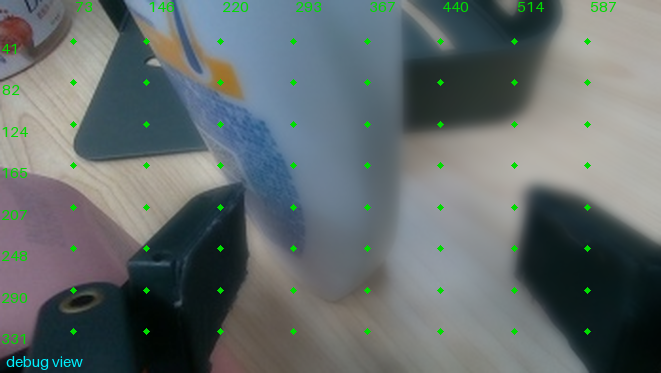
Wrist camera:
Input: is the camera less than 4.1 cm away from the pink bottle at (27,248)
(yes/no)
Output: No
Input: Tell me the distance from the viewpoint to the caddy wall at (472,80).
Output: 16.0 cm
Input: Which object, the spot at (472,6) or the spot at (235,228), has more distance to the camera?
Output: The spot at (472,6)
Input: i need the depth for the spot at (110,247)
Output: 8.0 cm
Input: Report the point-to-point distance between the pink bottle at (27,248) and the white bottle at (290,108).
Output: 4.9 cm
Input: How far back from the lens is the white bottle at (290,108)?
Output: 6.9 cm
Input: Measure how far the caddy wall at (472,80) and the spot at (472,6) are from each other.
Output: 9.0 cm
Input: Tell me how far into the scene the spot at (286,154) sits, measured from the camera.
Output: 7.6 cm
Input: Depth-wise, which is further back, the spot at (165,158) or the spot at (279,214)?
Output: The spot at (165,158)
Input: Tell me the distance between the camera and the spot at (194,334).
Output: 6.7 cm
